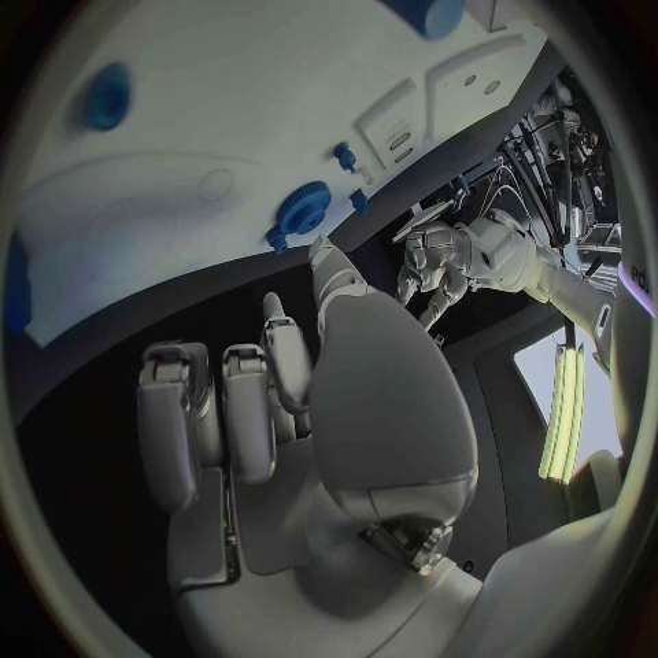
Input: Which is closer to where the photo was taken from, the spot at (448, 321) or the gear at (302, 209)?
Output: the gear at (302, 209)
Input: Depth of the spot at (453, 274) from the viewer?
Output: 222mm
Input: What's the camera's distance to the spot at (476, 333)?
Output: 2417mm
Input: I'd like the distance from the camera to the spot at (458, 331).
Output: 2586mm
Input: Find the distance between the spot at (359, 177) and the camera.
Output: 191mm
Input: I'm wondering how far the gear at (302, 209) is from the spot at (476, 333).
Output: 3380mm
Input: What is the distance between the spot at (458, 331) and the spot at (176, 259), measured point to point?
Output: 3407mm
